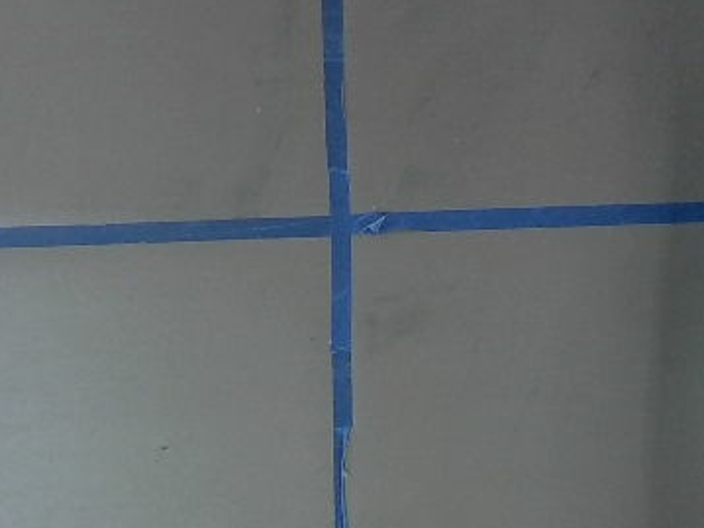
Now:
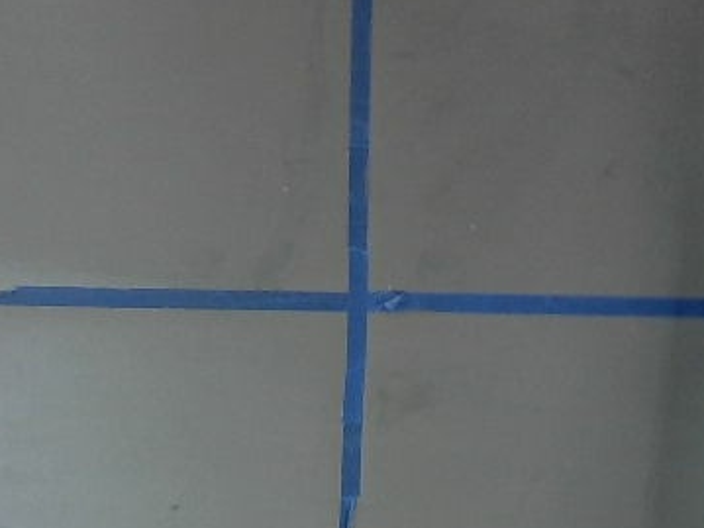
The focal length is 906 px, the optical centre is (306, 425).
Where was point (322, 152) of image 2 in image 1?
[295, 67]
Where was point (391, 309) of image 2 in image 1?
[375, 231]
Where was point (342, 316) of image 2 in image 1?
[325, 242]
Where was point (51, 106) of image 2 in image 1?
[8, 34]
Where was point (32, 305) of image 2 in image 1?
[3, 246]
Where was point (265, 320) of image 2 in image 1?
[246, 250]
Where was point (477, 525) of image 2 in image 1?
[474, 449]
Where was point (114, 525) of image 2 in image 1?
[104, 469]
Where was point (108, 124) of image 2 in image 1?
[69, 50]
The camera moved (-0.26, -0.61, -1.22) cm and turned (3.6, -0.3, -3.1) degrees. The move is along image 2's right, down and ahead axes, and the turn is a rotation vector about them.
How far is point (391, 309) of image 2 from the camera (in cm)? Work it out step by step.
Same point in image 1: (375, 231)
Lens distortion: small
Without the rotation = (375, 231) rotated by (-3.6, 0.3, 3.1) degrees = (388, 294)
Shift in y = 294 - 309 = -15 px
Pixels from centre = 294 - 425 = -131 px
Depth = (focal length * move down - pixels from centre * move ahead) / shift = (906 * (-0.61) - (-131) * (-1.22)) / (-15) = (-552.66 - 159.82) / (-15) = -712.48 / (-15) = 47.5 cm
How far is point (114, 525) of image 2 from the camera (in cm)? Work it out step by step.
Same point in image 1: (104, 469)
Lens distortion: small
Without the rotation = (104, 469) rotated by (-3.6, 0.3, 3.1) degrees = (104, 515)
Shift in x = 104 - 114 = -10 px
Pixels from centre = 104 - 306 = -202 px
Depth = (focal length * move right - pixels from centre * move ahead) / shift = (906 * (-0.26) - (-202) * (-1.22)) / (-10) = (-235.56 - 246.44) / (-10) = -482 / (-10) = 48.2 cm
